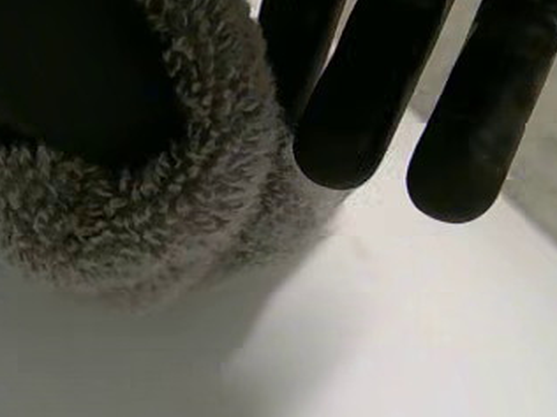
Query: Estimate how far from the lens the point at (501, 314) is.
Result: Maybe 36.4 centimeters.
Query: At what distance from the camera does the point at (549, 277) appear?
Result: Maybe 49.5 centimeters.
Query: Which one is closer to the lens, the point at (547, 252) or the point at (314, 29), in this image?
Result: The closer one is the point at (314, 29).
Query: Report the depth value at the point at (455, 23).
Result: It's about 61.6 centimeters away.
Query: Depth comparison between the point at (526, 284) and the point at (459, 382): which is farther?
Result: That's the point at (526, 284).
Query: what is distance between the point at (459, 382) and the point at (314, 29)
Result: 17.5 centimeters
